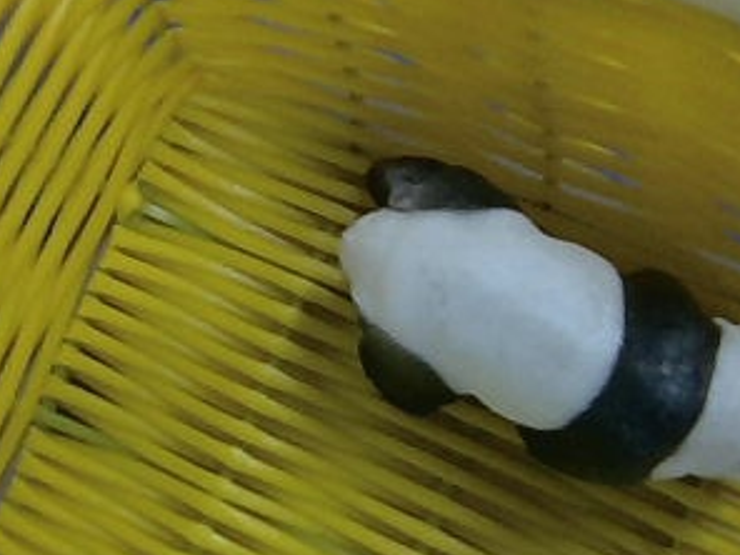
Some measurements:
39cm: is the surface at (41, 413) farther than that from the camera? No.
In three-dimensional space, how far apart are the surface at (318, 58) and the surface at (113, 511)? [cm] Roughly 9cm.
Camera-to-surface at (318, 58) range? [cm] Roughly 21cm.
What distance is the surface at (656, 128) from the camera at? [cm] Roughly 19cm.
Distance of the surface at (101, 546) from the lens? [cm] Roughly 22cm.
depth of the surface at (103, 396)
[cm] Roughly 22cm.
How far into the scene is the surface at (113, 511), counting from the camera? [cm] Roughly 22cm.
